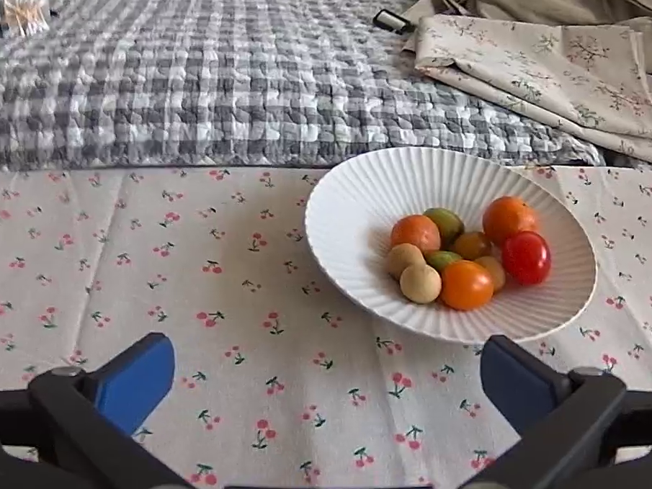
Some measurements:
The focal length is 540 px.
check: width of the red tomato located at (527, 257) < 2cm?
No
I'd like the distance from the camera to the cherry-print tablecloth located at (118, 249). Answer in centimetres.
38.5cm
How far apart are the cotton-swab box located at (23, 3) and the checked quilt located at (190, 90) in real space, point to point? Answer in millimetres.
299mm
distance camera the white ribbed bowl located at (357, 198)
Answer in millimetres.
412mm
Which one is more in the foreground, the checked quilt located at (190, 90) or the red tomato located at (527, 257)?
The red tomato
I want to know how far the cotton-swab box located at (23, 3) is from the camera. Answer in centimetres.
55.4cm
